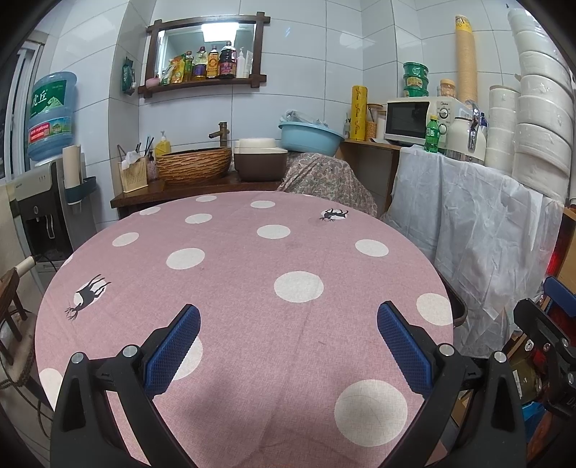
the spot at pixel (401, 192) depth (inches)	32.1
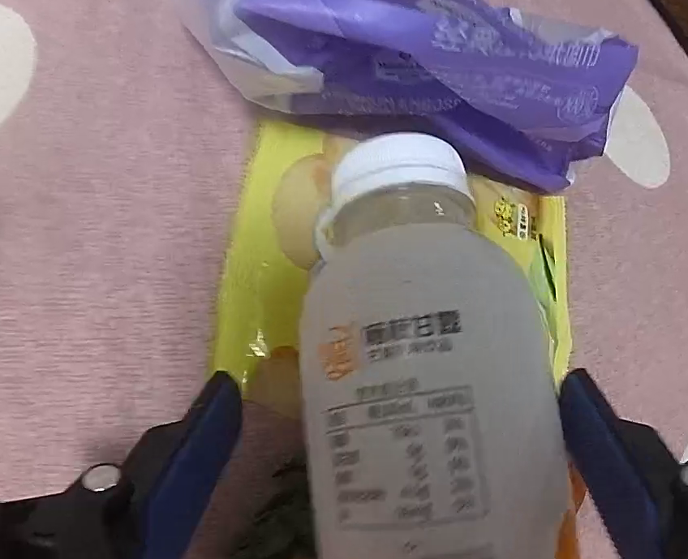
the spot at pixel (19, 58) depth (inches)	5.6
